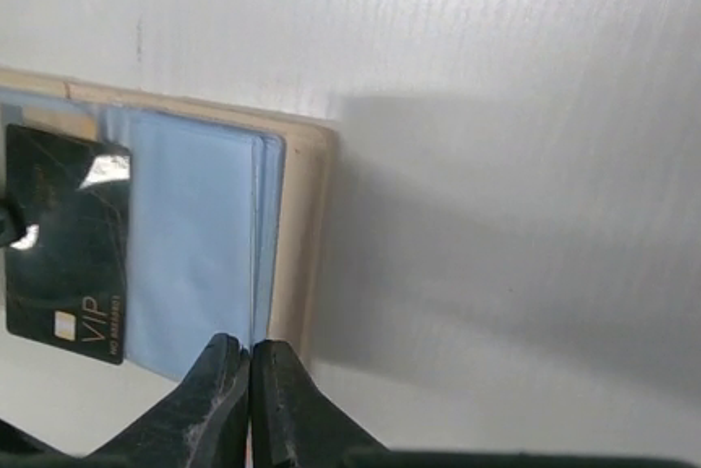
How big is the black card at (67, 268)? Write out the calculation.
Physical span ≈ 8.6 cm
Endpoints: (67, 135), (67, 348)
Span in pixels = 348 − 135 = 213 px
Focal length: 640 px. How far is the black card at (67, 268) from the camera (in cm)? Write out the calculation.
Depth = focal length × physical span ÷ span in pixels = 640 × 8.6 ÷ 213 = 25.8 cm
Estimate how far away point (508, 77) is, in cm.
16.5
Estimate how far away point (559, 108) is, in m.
0.16
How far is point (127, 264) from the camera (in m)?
0.24
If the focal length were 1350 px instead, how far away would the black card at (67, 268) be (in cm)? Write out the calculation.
Depth = focal length × physical span ÷ span in pixels = 1350 × 8.6 ÷ 213 = 54.5 cm
